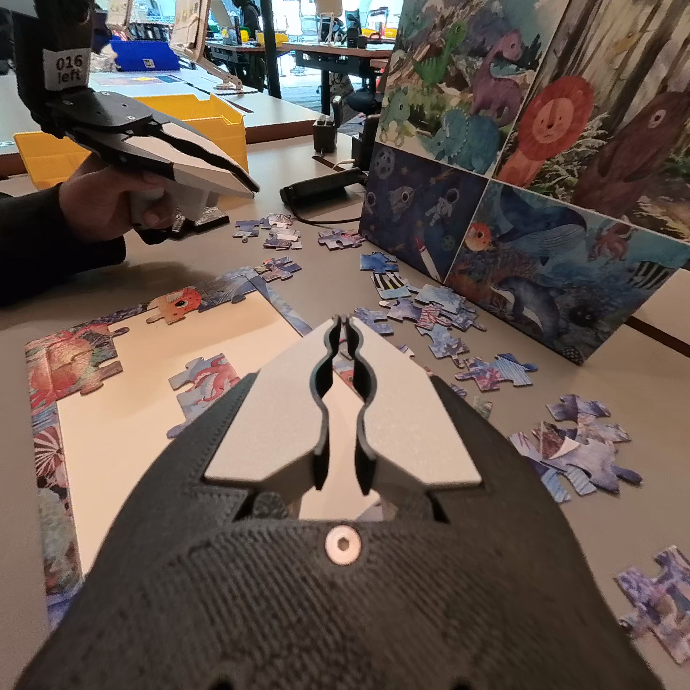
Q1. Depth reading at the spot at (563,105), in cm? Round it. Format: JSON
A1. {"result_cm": 21}

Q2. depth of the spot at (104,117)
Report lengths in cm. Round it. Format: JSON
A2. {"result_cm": 24}

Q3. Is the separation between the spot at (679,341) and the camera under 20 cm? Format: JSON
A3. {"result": false}

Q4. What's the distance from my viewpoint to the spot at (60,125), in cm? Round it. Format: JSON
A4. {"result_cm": 23}

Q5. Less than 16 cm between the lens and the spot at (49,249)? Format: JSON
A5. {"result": false}

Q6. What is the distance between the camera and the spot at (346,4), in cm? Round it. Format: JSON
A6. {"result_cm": 459}

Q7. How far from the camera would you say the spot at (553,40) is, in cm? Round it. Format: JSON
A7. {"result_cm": 20}

